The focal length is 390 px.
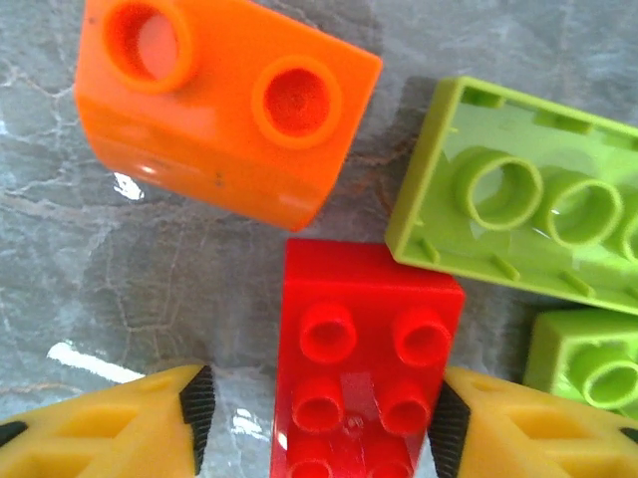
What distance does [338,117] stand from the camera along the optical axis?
1.65 inches

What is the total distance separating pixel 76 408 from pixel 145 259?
0.098 feet

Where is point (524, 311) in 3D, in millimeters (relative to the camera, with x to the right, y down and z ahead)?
(50, 17, 92)

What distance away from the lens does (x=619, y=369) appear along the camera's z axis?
0.289ft

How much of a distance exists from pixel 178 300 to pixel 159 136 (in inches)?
1.93

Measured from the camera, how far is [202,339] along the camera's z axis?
0.09 meters

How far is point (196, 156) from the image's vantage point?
47 mm

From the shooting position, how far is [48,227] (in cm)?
7.8

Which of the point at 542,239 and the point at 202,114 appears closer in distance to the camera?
the point at 202,114

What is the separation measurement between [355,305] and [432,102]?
0.130 feet

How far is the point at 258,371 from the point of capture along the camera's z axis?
0.10 metres

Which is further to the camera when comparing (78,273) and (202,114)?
(78,273)

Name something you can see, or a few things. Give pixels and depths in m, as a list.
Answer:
- lime green lego (518, 214): 0.071 m
- red lego (364, 349): 0.072 m
- grey table (120, 279): 0.083 m
- orange lego (224, 110): 0.044 m

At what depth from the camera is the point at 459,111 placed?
6.8cm

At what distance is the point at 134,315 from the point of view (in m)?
0.09

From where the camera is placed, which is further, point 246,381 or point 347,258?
point 246,381

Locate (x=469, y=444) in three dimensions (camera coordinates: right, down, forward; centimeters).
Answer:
(2.8, 3.7, 7.0)

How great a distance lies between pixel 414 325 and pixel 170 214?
5.1 cm
